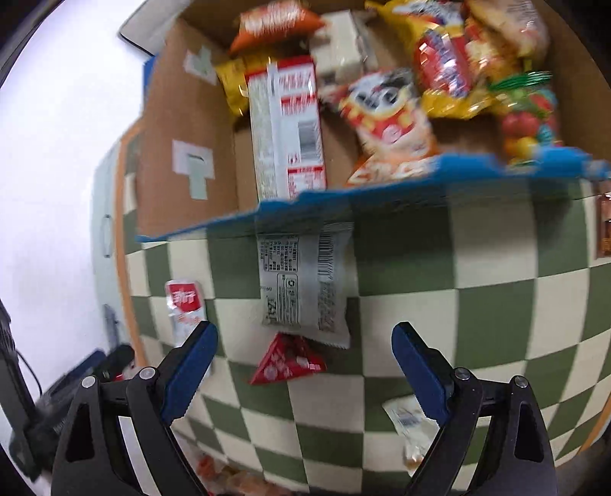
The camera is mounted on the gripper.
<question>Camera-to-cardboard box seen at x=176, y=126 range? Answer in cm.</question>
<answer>12.5 centimetres</answer>
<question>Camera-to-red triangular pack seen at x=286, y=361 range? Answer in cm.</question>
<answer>19.3 centimetres</answer>
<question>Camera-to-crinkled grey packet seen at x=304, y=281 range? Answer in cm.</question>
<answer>18.4 centimetres</answer>
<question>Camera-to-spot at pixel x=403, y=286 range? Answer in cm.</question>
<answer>15.6 centimetres</answer>
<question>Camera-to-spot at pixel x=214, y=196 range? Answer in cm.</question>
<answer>16.3 centimetres</answer>
